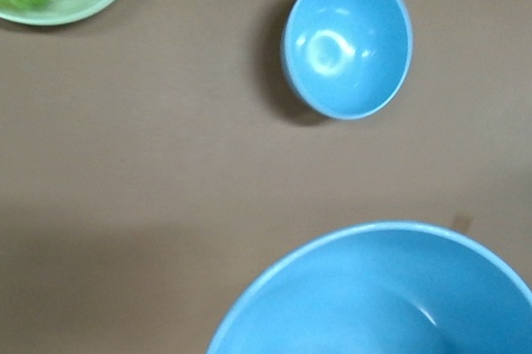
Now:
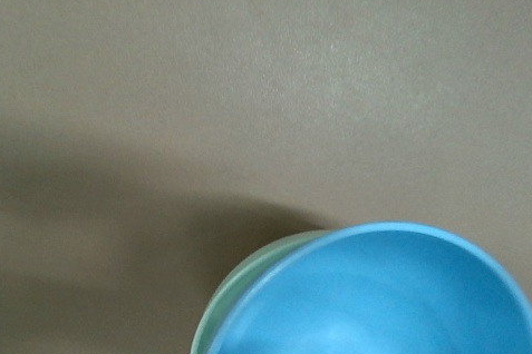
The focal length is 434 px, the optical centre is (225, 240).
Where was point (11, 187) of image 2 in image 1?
[172, 299]
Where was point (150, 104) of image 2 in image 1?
[226, 245]
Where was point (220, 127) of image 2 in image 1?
[257, 246]
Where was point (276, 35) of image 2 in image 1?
[272, 203]
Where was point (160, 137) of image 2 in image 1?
[232, 258]
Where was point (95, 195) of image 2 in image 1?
[209, 291]
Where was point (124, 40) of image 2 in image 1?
[210, 223]
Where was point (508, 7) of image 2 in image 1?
[361, 165]
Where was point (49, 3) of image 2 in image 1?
[178, 218]
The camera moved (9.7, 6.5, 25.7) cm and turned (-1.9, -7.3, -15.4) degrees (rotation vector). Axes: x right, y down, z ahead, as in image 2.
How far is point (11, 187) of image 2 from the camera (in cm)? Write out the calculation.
In image 1: (172, 299)
Lens distortion: small
With the camera's turn undone = (172, 299) rotated by (1.9, 7.3, 15.4) degrees = (215, 275)
Shift in x = 215 - 11 = 204 px
Pixels from centre = 215 - 225 = -10 px
Depth = (focal length × move right - pixels from centre × move ahead) / shift = (434 × 9.7 - (-10) × 25.7) / 204 = (4209.8 - (-257)) / 204 = 4466.8 / 204 = 21.9 cm
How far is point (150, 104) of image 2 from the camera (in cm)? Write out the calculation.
In image 1: (226, 245)
Lens distortion: small
With the camera's turn undone = (226, 245) rotated by (1.9, 7.3, 15.4) degrees = (282, 238)
Shift in y = 238 - 104 = 134 px
Pixels from centre = 238 - 240 = -2 px
Depth = (focal length × move down - pixels from centre × move ahead) / shift = (434 × 6.5 - (-2) × 25.7) / 134 = (2821 - (-51.4)) / 134 = 2872.4 / 134 = 21.4 cm
